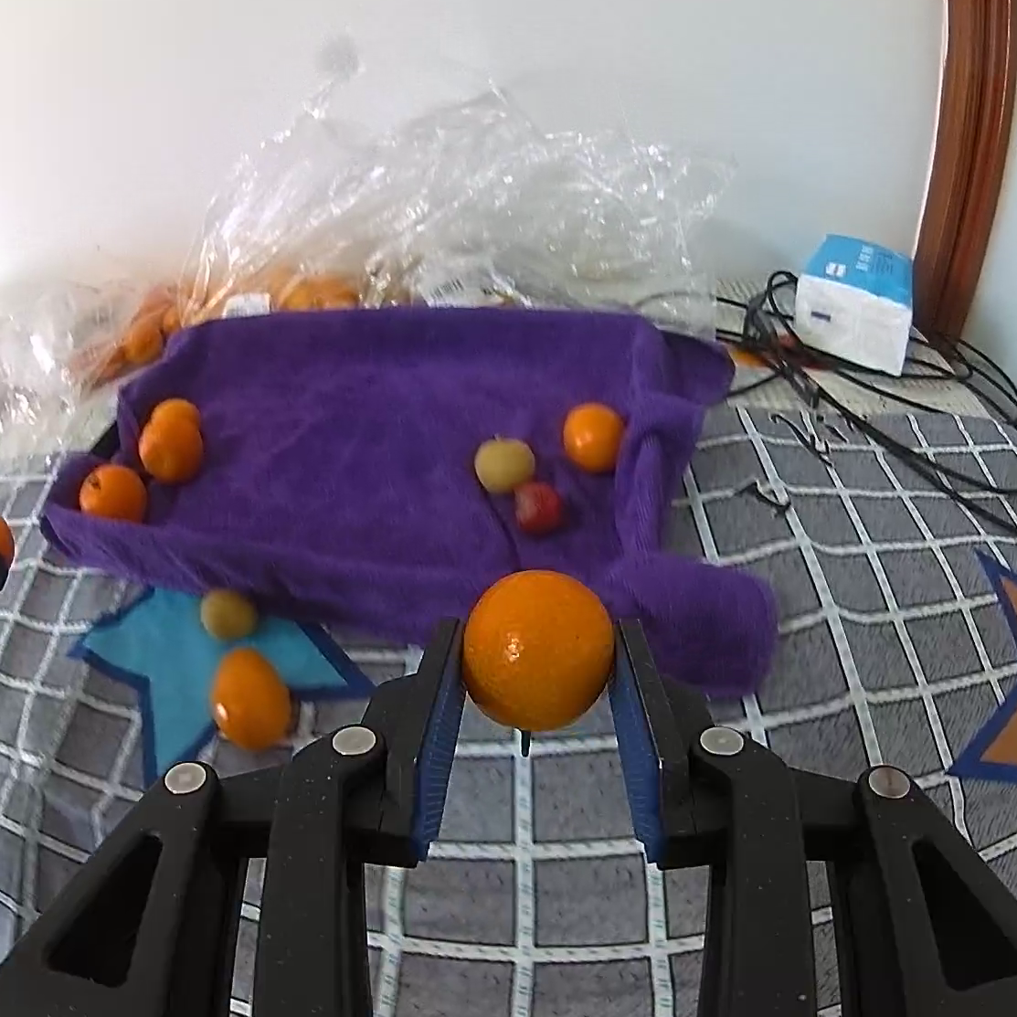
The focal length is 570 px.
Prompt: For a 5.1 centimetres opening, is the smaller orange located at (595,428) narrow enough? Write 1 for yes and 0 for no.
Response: 1

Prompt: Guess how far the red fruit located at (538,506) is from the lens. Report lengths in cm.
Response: approximately 24.0 centimetres

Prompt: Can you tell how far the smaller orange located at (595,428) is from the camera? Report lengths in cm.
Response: approximately 26.3 centimetres

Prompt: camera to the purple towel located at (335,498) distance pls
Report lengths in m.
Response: approximately 0.271 metres

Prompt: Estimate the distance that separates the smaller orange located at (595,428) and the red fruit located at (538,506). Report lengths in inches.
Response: approximately 2.0 inches

